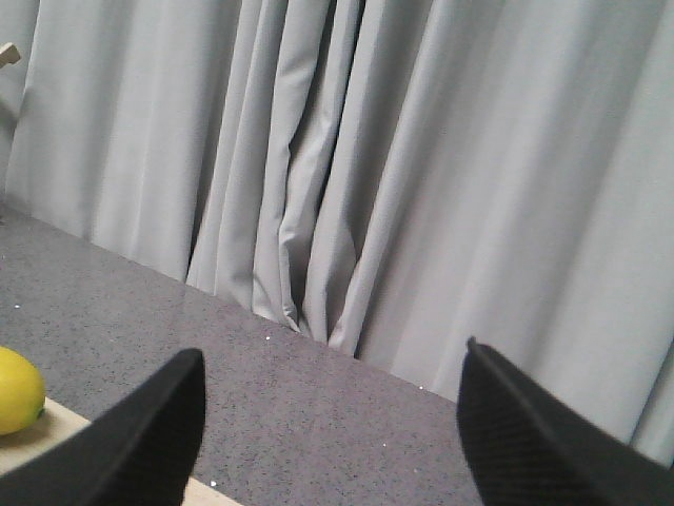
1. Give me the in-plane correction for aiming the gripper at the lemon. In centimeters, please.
23.7 centimeters to the left, then 16.7 centimeters down
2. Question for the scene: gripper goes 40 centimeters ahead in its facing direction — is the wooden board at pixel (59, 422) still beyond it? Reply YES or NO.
NO
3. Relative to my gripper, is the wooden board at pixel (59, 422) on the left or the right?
left
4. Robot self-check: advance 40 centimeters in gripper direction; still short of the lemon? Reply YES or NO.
NO
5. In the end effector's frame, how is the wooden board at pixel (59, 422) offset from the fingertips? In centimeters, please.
23.2 centimeters to the left, then 22.3 centimeters down, then 25.9 centimeters forward
